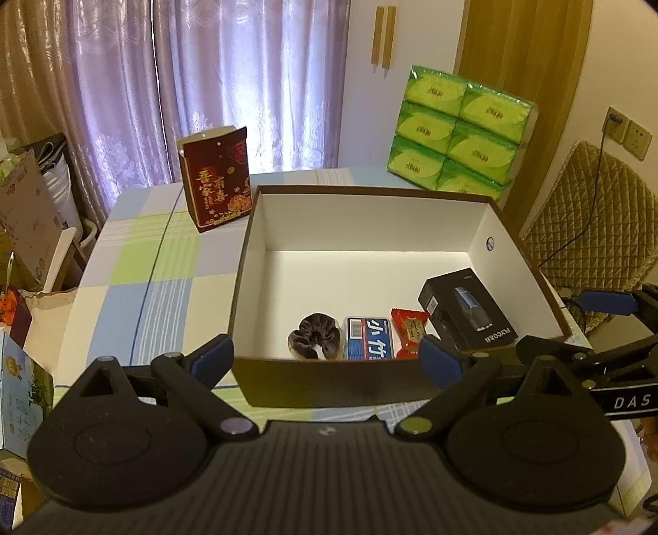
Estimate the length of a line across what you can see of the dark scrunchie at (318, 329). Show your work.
True size: about 5.5 cm
Edge pixels: (289, 335), (340, 336)
Size in pixels = sqrt((340 - 289)^2 + (336 - 335)^2) = 51 px
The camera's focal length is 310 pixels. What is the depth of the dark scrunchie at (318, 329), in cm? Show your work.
Depth = focal length * true size / size in pixels = 310 * 5.5 / 51 = 33.4 cm
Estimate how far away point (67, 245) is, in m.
0.91
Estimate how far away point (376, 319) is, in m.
0.35
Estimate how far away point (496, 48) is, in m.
0.50
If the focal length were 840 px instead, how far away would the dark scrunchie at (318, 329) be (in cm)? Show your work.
Depth = focal length * true size / size in pixels = 840 * 5.5 / 51 = 90.6 cm
